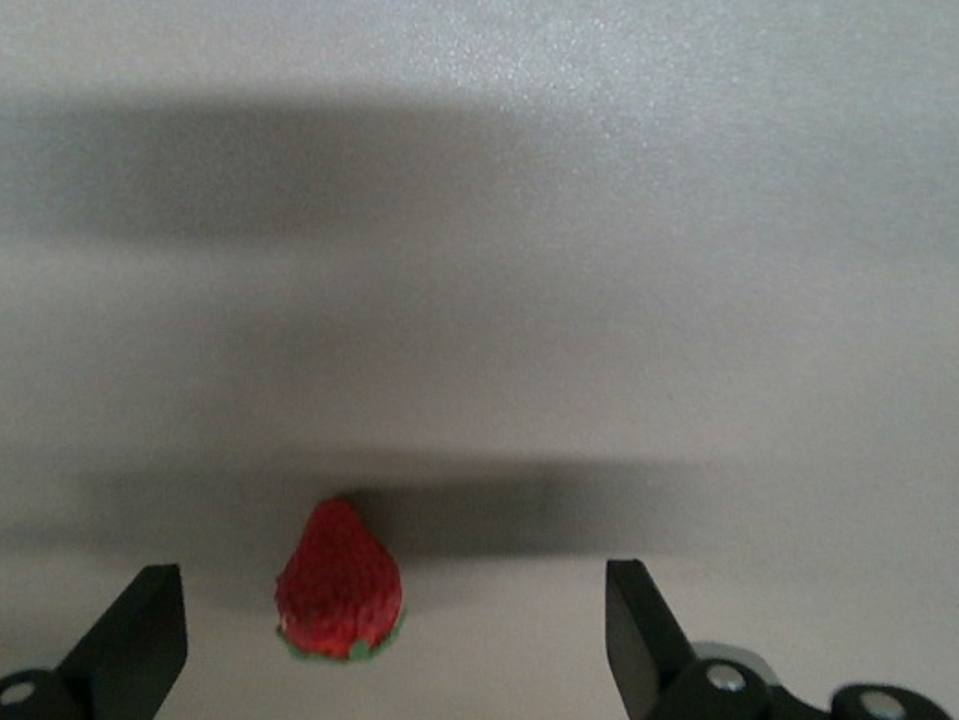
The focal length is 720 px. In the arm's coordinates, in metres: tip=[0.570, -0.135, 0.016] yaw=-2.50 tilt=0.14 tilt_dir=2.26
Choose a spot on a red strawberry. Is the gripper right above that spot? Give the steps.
Red strawberry: pixel (337, 596)
Spot straight below the gripper: (400, 518)
Error right in the picture ≈ -0.014 m
Error up in the picture ≈ -0.009 m
Picture right, in the arm's axes = (cos(yaw), sin(yaw)) = (cos(-2.50), sin(-2.50)) = (-0.801, -0.598)
Picture up, in the arm's axes = (-sin(yaw), cos(yaw)) = (0.598, -0.801)
Move = error right · picture right + error up · picture up = -0.014 · (-0.801, -0.598) + (-0.009) · (0.598, -0.801) = (0.006, 0.016) m
Goal = tip + move = (0.570, -0.135) + (0.006, 0.016) = (0.576, -0.119) m
Distance to move = √(0.006² + 0.016²) = 0.017 m
Lined up (within 0.02 m)? 0.017 < 0.02, so yes
